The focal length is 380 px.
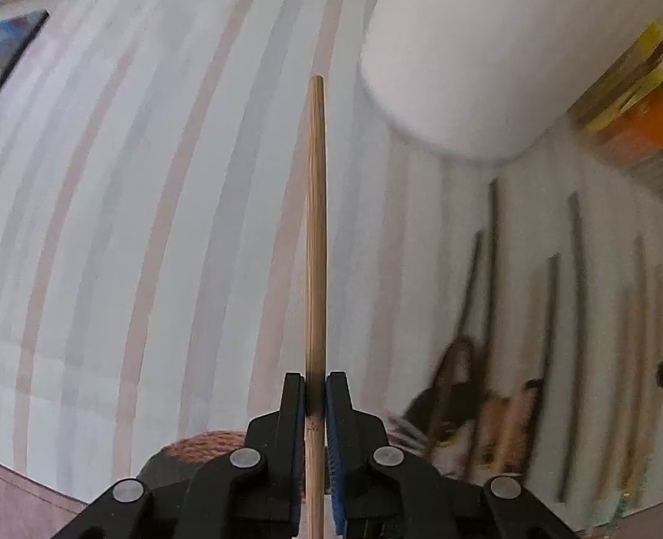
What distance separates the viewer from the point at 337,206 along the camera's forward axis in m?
0.29

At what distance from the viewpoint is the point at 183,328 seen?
253 mm

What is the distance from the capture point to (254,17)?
0.32 m

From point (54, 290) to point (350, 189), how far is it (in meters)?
0.25

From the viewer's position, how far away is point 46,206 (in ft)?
0.82

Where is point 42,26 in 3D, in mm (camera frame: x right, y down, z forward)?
(-336, -294, 284)

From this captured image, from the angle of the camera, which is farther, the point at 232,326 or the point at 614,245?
the point at 614,245

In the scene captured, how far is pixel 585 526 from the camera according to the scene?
0.27 meters

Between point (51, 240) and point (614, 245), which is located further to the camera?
point (614, 245)

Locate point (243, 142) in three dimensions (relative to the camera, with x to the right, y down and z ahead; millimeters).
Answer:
(-70, -103, 293)

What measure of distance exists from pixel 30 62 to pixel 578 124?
2.076 ft

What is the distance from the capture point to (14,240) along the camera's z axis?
9.40 inches

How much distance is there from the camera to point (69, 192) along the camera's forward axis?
25.8cm

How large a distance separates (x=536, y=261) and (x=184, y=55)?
377mm

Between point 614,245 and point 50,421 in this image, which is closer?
point 50,421

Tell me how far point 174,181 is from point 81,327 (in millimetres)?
135

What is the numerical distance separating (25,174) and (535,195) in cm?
47.5

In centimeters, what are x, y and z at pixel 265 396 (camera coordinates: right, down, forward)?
(-4.5, 8.7, 25.0)

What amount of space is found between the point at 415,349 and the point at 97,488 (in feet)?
0.88

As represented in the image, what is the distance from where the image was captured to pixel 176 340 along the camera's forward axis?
0.25 meters

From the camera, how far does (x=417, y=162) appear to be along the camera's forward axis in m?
0.31
